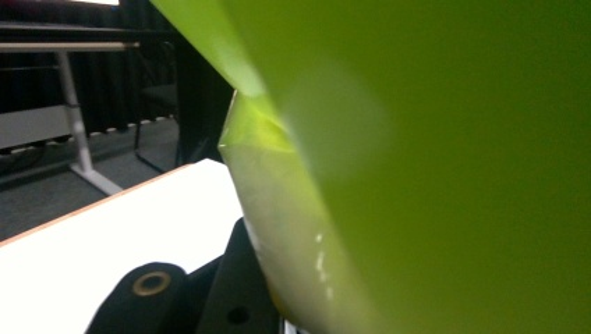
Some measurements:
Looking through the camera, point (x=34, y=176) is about 1.60 metres away.
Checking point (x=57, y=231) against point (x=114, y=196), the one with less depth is point (x=57, y=231).
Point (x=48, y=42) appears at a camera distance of 0.91 metres.
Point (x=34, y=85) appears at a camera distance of 1.49 metres.
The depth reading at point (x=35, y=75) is 1.47 metres.
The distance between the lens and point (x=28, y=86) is 1.47 metres.
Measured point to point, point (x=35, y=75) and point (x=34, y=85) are 0.05 metres apart.
